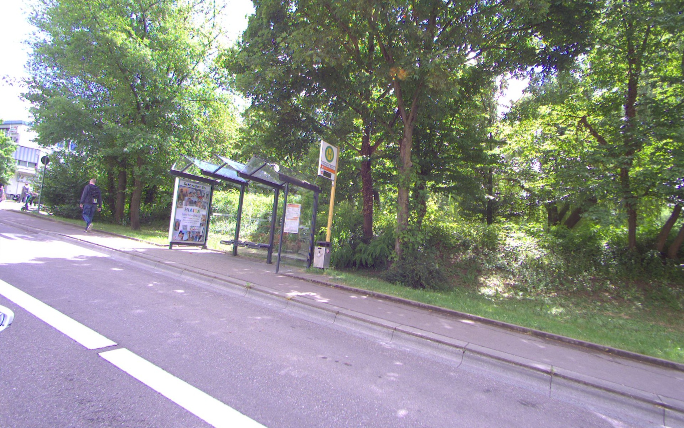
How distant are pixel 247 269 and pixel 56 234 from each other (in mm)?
7043

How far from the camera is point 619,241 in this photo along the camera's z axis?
1207cm

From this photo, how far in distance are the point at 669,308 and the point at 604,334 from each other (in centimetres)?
437

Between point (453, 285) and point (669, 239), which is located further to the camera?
point (669, 239)

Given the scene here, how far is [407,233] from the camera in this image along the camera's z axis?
968cm

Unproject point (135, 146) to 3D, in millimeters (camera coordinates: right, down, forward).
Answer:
(-7724, -2752, 13056)

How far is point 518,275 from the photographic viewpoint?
1117cm

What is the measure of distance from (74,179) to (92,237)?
9.78 m

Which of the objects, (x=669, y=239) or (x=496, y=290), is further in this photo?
(x=669, y=239)

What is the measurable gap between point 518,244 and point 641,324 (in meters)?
4.70

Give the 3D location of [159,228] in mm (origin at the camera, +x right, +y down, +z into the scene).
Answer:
(-10120, 271, 19323)

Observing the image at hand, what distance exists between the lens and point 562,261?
11.3 metres

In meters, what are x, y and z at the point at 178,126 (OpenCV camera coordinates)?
(-7.49, -4.22, 15.92)

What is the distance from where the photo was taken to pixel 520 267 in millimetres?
11549

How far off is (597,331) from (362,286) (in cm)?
456

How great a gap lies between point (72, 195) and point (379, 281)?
17121mm

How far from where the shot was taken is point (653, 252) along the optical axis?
10.2 metres

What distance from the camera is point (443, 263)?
12275mm

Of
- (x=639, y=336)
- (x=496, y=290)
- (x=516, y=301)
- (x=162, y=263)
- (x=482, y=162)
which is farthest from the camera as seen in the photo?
(x=482, y=162)

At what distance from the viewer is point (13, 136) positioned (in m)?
48.9

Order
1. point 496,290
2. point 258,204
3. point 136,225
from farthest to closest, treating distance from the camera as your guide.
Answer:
1. point 258,204
2. point 136,225
3. point 496,290

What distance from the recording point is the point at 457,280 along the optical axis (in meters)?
11.0
